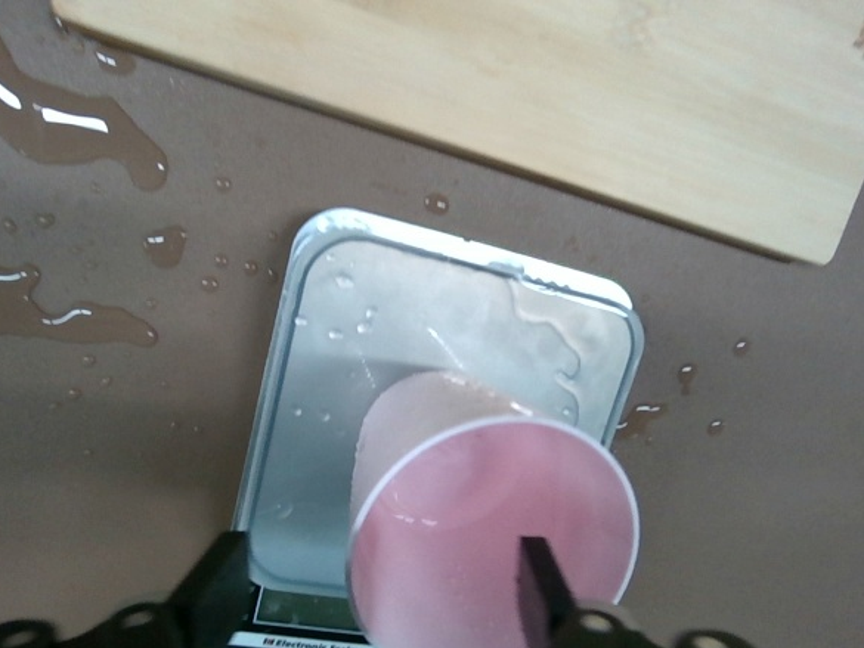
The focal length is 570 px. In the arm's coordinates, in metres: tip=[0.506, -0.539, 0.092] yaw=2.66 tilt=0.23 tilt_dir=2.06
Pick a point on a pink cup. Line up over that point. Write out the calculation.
Pink cup: pixel (463, 473)
Going straight down, the gripper lands at: (382, 572)
Offset right in the picture: about 0.040 m
Offset up in the picture: about 0.002 m
Picture right, in the arm's axes = (cos(yaw), sin(yaw)) = (cos(2.66), sin(2.66)) = (-0.886, 0.463)
Picture up, in the arm's axes = (-sin(yaw), cos(yaw)) = (-0.463, -0.886)
Move = offset right * picture right + offset up * picture up = 0.040 * (-0.886, 0.463) + 0.002 * (-0.463, -0.886) = (-0.036, 0.017) m
Goal = tip + move = (0.506, -0.539) + (-0.036, 0.017) = (0.470, -0.522) m
Length of the move = sqrt((-0.036)^2 + 0.017^2) = 0.040 m
Lined up before moving (within 0.02 m)? 0.040 >= 0.02, so no
